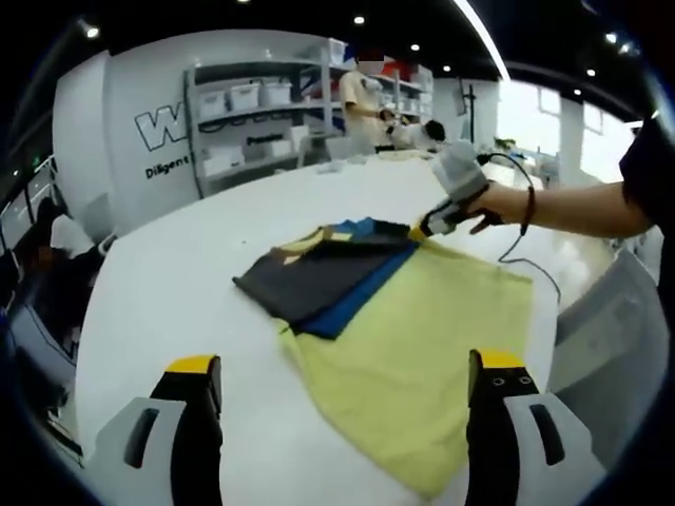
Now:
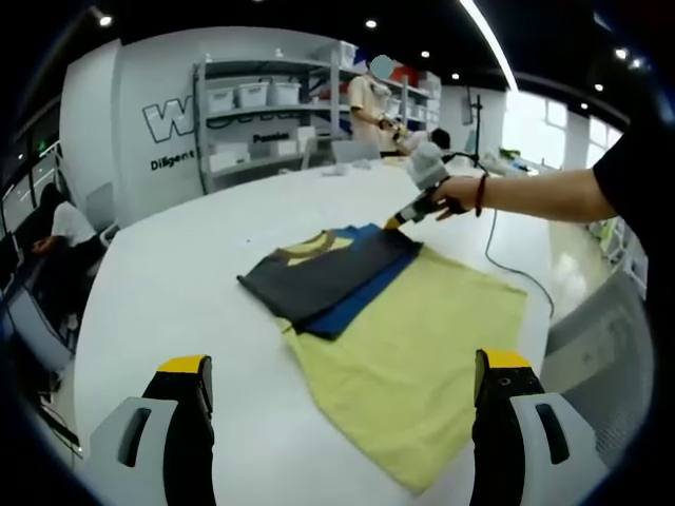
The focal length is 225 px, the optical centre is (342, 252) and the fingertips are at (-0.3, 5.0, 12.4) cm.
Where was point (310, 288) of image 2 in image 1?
[308, 286]
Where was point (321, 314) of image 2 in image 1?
[319, 313]
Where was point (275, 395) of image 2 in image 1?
[274, 400]
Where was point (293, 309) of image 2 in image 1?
[291, 309]
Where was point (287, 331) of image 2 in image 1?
[284, 332]
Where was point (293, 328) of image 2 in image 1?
[291, 328]
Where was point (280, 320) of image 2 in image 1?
[277, 321]
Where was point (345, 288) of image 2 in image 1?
[344, 284]
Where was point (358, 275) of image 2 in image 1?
[357, 270]
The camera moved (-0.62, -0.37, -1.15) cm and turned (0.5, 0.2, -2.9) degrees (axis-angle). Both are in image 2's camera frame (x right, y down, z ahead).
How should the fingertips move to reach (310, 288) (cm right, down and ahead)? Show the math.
Match in image 1: (308, 286)
Lens distortion: small
Corrected for the turn = (308, 286) rotated by (-0.5, -0.2, 2.9) degrees = (305, 286)
Shift in x = 305 - 310 = -5 px, too small to triangulate
Depth: about 33.8 cm
Right of the camera = (x - centre x) * depth / focal length = (310 - 342) * 33.8 / 225 = -4.8 cm
Down from the camera = (y - centre y) * depth / focal length = (288 - 252) * 33.8 / 225 = 5.4 cm
From the fingertips = (right, down, depth) - fingertips = (-4.8, 5.4, 33.8) - (-0.3, 5.0, 12.4) = (-4.5, 0.4, 21.4) cm
Is that point where the fingertips would close? no
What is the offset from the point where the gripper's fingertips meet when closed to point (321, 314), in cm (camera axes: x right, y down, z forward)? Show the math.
Match in image 1: (319, 313)
Lens distortion: small
Corrected for the turn = (319, 313) rotated by (-0.5, -0.2, 2.9) degrees = (315, 314)
Shift in x = 315 - 321 = -6 px, too small to triangulate
Depth: about 29.1 cm
Right of the camera: about -2.8 cm
Down from the camera: about 8.3 cm
From the fingertips = (right, down, depth) - fingertips = (-2.8, 8.3, 29.1) - (-0.3, 5.0, 12.4) = (-2.5, 3.3, 16.7) cm
Is that point where the fingertips would close? no
